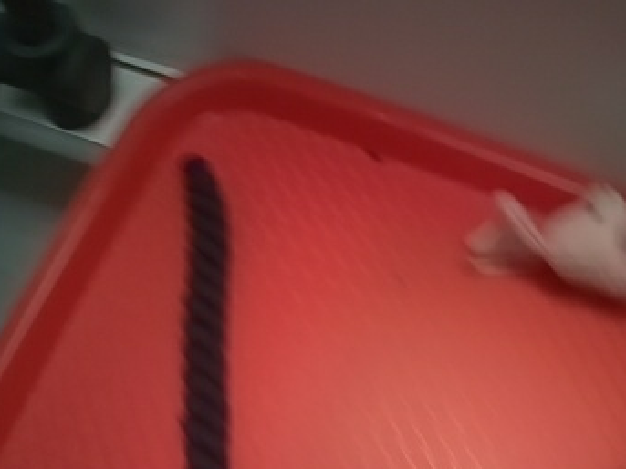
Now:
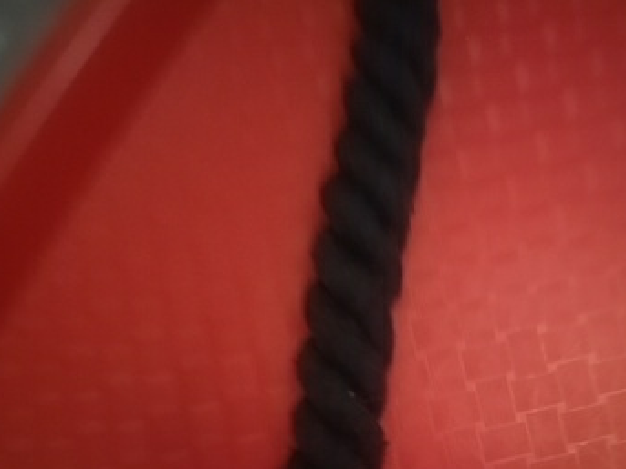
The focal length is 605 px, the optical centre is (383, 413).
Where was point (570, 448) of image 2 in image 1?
[319, 398]
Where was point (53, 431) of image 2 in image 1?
[67, 435]
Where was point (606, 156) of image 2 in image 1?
[315, 268]
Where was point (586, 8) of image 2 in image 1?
[298, 206]
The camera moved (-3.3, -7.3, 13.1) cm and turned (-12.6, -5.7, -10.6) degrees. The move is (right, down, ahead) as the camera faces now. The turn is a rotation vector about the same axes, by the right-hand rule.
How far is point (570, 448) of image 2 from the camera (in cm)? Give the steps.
Match in image 1: (319, 398)
Lens distortion: small
With the camera's turn undone = (319, 398) rotated by (12.6, 5.7, 10.6) degrees = (395, 257)
Disparity in y = 257 - 448 = -191 px
Pixels from centre = 257 - 413 = -156 px
Depth = (focal length * move down - pixels from centre * move ahead) / disparity = (605 * (-7.3) - (-156) * 13.1) / (-191) = (-4416.5 - (-2043.6)) / (-191) = -2372.9 / (-191) = 12.4 cm
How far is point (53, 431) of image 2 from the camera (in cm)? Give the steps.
Match in image 1: (67, 435)
Lens distortion: too large to triangulate
Depth ≈ 12.5 cm
